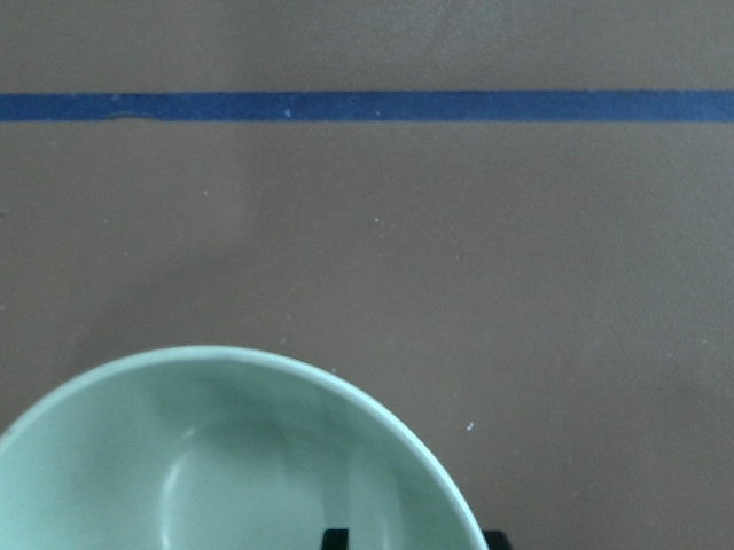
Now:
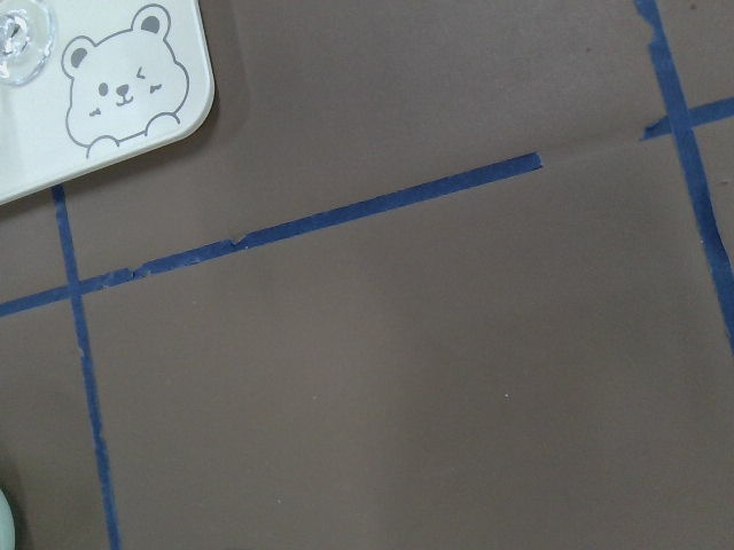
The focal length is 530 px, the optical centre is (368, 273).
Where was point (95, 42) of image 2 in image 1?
out of view
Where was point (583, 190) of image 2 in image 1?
out of view
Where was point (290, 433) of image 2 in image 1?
out of view
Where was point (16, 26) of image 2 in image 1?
out of view
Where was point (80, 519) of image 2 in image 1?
out of view
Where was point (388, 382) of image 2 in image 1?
out of view
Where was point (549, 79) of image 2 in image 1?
out of view
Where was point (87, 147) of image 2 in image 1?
out of view
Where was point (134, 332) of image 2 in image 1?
out of view
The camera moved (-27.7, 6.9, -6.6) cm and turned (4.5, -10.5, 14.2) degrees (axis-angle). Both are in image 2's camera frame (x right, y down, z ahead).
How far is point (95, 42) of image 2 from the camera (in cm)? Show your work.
In image 1: out of view, so can't triangulate
Depth by eye ≈ 37.9 cm
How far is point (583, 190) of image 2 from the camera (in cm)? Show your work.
In image 1: out of view, so can't triangulate
Depth by eye ≈ 29.0 cm
